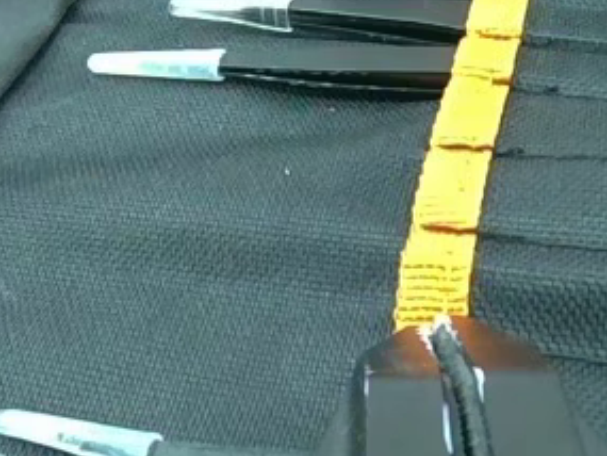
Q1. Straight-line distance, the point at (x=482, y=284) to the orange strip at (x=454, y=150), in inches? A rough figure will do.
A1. Roughly 1 in.

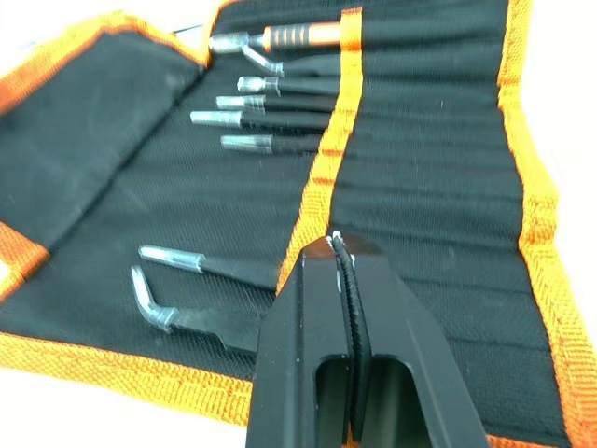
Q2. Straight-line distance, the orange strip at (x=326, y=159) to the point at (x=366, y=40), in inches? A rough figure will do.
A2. Roughly 3 in.

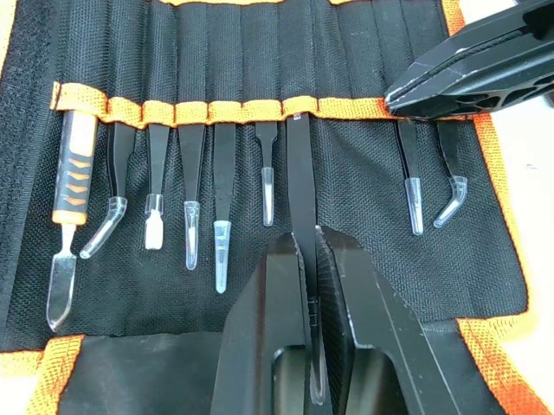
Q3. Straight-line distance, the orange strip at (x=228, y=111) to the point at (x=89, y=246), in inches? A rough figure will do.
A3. Roughly 3 in.

